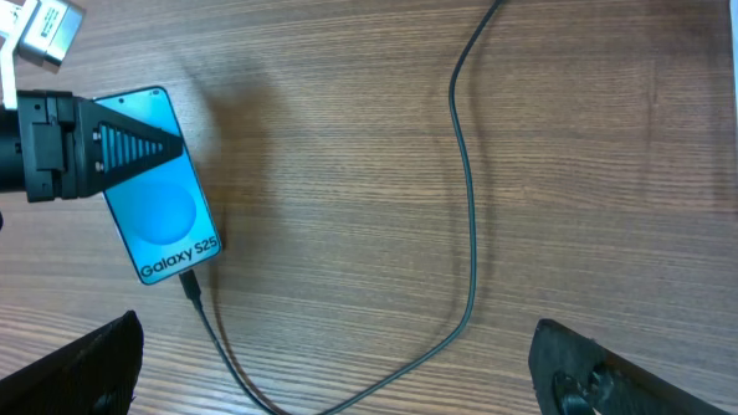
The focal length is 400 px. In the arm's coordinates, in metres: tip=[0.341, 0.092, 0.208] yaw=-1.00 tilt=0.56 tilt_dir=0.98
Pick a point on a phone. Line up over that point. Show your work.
Phone: pixel (157, 201)
Spot straight below the gripper: (408, 259)
Error right in the picture ≈ -0.185 m
Error up in the picture ≈ 0.043 m
Picture right, in the arm's axes = (cos(yaw), sin(yaw)) = (cos(-1.00), sin(-1.00)) = (0.540, -0.841)
Picture up, in the arm's axes = (-sin(yaw), cos(yaw)) = (0.841, 0.540)
Move = error right × picture right + error up × picture up = -0.185 × (0.540, -0.841) + 0.043 × (0.841, 0.540) = (-0.064, 0.179) m
Target = tip + move = (0.341, 0.092) + (-0.064, 0.179) = (0.277, 0.271) m
Length of the move = √((-0.064)² + 0.179²) = 0.190 m
Lined up already (within 0.02 m)? 0.190 ≥ 0.02, so no
